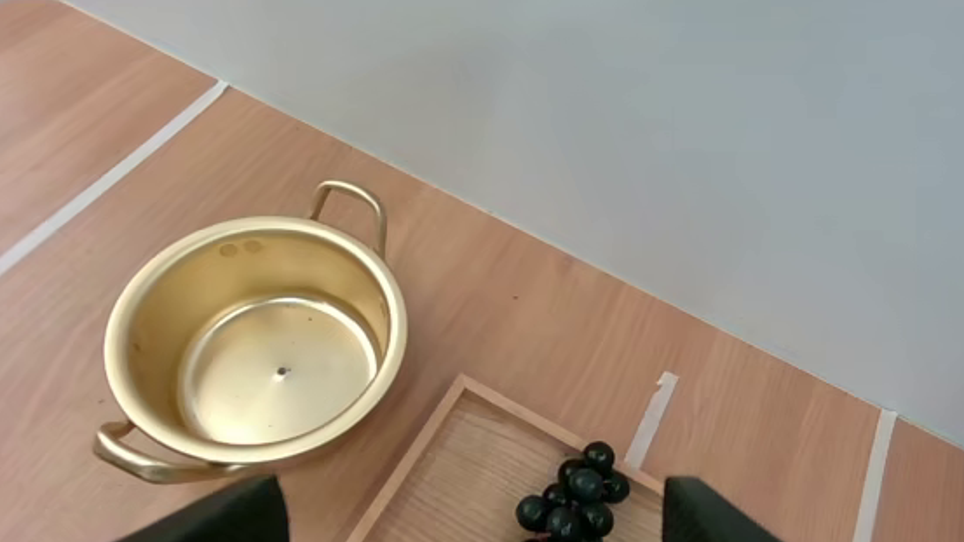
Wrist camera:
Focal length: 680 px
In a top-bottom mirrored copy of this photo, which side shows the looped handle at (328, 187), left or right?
Left
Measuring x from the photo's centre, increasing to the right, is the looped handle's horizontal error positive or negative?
Negative
